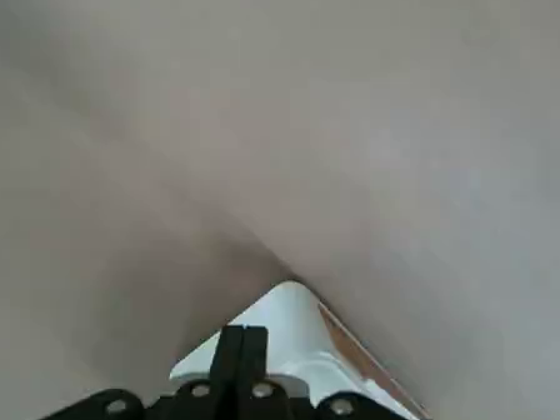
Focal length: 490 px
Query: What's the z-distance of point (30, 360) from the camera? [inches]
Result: About 15 in from the camera.
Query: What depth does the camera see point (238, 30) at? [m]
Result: Around 0.31 m.
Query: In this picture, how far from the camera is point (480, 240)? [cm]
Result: 38 cm, roughly.
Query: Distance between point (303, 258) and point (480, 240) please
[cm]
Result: Around 14 cm, point to point.
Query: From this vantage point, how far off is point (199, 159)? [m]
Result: It's about 0.33 m away.
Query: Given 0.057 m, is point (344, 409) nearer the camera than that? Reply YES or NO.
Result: NO
